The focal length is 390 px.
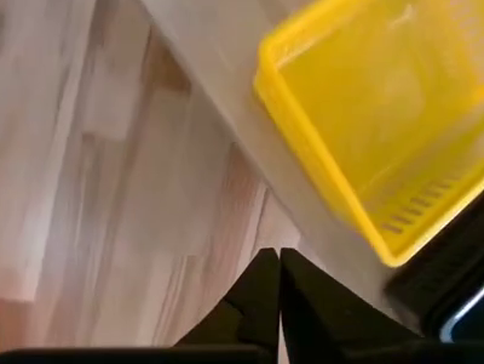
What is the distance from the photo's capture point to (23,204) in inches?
12.12

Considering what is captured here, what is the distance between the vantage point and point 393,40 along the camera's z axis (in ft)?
0.769

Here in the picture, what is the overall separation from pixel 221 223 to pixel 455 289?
0.214 meters

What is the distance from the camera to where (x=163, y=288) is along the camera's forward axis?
0.347 m

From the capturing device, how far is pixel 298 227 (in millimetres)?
228

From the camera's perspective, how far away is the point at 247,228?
36.9 cm

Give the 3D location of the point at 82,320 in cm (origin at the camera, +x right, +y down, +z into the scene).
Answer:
(-13.5, 11.7, 32.7)

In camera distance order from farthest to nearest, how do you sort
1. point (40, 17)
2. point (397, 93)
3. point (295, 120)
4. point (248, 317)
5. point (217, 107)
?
1. point (40, 17)
2. point (397, 93)
3. point (217, 107)
4. point (295, 120)
5. point (248, 317)

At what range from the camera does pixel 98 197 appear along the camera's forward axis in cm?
32.5

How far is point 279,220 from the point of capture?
1.242 ft

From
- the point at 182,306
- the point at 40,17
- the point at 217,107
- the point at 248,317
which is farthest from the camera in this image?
the point at 182,306

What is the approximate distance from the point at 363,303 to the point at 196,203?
288 millimetres

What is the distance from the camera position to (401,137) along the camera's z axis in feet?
0.788

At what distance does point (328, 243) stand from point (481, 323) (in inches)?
4.96

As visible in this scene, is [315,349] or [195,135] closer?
[315,349]

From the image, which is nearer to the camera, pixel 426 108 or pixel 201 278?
pixel 426 108

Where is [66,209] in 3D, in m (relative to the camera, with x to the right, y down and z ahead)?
(-0.143, 0.022, 0.318)

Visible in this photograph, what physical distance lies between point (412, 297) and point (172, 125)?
0.758ft

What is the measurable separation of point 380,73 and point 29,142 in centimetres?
26.1

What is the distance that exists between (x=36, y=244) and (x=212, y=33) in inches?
8.84

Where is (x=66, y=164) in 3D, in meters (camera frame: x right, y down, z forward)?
(-0.142, -0.014, 0.316)

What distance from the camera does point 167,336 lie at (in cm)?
35.1

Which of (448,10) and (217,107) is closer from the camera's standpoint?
(217,107)
